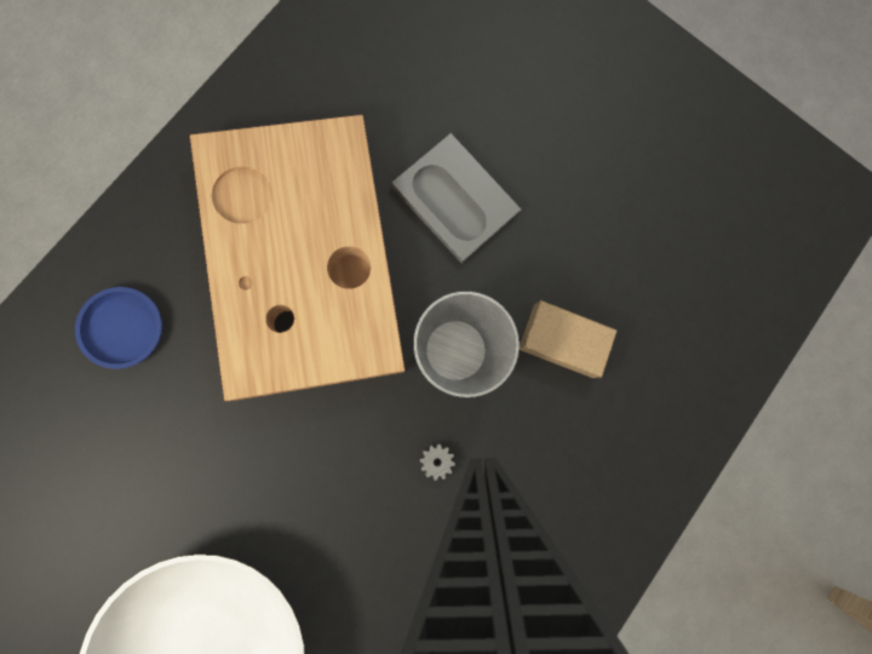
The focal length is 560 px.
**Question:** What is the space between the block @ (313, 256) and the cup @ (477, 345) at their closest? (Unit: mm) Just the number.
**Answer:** 11

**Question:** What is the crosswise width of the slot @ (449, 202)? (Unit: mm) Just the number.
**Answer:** 31

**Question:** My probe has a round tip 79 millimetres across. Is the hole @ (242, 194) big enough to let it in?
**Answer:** no

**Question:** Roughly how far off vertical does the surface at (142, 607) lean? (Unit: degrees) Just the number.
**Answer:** 44

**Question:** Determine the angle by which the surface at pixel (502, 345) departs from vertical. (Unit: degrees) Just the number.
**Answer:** 11

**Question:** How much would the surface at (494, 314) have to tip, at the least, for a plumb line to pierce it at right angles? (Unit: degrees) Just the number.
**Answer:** 82

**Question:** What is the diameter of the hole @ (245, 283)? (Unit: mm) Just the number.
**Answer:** 10

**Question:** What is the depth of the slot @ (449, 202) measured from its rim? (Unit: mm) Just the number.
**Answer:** 8

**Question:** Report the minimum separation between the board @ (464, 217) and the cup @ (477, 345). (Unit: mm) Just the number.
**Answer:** 41

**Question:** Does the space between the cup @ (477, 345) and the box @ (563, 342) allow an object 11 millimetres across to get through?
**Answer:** yes

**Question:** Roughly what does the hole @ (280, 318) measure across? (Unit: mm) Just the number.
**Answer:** 20

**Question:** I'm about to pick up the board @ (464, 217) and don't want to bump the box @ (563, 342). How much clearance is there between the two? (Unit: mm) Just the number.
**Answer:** 62

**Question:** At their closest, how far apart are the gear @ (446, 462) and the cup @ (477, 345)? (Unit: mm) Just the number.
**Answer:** 43

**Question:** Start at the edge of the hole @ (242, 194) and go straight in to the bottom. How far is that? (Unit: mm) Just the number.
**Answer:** 5

